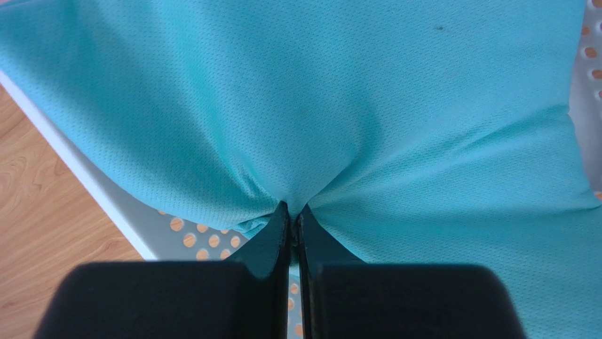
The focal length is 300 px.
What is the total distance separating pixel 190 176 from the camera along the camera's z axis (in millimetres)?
136

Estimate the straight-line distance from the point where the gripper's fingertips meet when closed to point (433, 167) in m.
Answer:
0.07

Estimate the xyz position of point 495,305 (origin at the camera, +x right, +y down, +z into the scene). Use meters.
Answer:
(0.020, 0.014, 0.030)

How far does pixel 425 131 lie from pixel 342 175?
45 mm

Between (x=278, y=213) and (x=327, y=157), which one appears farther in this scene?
(x=327, y=157)

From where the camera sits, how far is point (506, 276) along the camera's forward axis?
5.54 inches

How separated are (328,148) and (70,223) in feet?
0.93

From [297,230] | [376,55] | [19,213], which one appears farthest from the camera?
[19,213]

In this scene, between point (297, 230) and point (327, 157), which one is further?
point (327, 157)

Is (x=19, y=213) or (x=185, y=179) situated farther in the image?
(x=19, y=213)

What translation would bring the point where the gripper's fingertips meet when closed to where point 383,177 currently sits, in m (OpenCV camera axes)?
(0.044, -0.013, 0.002)

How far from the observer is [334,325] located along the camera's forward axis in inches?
1.16

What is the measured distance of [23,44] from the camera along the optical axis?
0.12 metres

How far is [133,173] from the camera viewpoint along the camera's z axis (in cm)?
13.1

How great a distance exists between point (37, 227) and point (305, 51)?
1.101ft

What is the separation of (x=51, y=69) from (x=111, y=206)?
0.06m

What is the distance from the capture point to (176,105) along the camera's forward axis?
135 mm

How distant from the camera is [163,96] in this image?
0.13 metres

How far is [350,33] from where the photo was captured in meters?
0.13

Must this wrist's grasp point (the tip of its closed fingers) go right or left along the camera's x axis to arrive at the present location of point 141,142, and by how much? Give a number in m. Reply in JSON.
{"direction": "left", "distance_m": 0.068}

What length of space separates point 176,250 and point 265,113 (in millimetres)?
90

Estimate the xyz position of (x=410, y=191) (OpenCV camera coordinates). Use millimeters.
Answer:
(58, 12, 154)

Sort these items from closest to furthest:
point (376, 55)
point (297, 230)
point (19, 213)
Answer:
point (297, 230) → point (376, 55) → point (19, 213)

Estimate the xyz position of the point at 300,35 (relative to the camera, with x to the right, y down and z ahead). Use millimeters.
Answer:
(2, -56, 128)

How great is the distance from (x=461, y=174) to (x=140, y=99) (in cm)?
15.5

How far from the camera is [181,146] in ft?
0.45

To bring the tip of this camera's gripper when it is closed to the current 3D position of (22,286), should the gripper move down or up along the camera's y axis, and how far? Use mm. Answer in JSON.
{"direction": "down", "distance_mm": 120}
